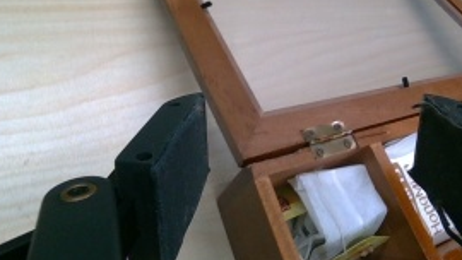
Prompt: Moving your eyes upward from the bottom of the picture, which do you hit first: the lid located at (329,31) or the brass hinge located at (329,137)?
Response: the brass hinge

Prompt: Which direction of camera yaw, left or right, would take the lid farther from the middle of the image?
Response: left

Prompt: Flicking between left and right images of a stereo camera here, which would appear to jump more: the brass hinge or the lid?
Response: the brass hinge

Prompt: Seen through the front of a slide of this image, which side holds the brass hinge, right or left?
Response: right

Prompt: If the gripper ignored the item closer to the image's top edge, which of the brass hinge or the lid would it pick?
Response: the brass hinge

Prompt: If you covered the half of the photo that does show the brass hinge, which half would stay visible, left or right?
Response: left

